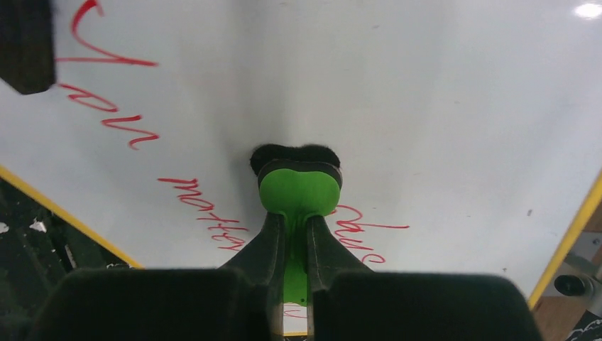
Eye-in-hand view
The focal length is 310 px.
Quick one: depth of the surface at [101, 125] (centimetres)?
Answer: 12.6
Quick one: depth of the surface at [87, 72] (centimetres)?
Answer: 10.8
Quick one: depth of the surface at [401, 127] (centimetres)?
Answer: 12.2
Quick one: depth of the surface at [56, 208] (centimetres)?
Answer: 17.1
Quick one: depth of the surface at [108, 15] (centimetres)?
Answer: 9.6
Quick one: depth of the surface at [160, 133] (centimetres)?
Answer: 12.8
